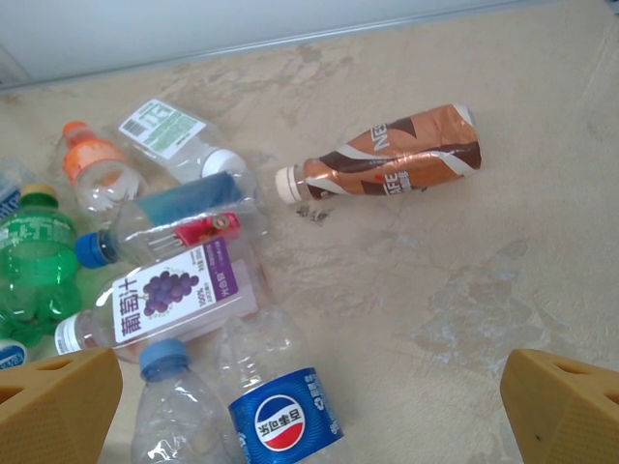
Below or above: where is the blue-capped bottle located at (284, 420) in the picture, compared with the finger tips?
Below
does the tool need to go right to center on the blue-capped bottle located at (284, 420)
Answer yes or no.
No
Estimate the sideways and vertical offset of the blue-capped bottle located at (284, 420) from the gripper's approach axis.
Left 1.3 centimetres, then down 10.7 centimetres
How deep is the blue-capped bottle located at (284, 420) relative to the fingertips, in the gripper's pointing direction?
About 6.4 centimetres
